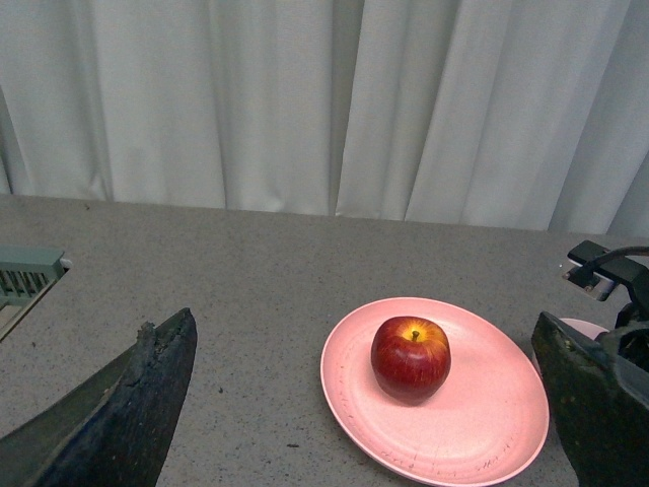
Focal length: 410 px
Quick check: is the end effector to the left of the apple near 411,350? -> Yes
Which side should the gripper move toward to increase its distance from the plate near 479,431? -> Left
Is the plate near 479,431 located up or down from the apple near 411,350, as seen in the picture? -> Down
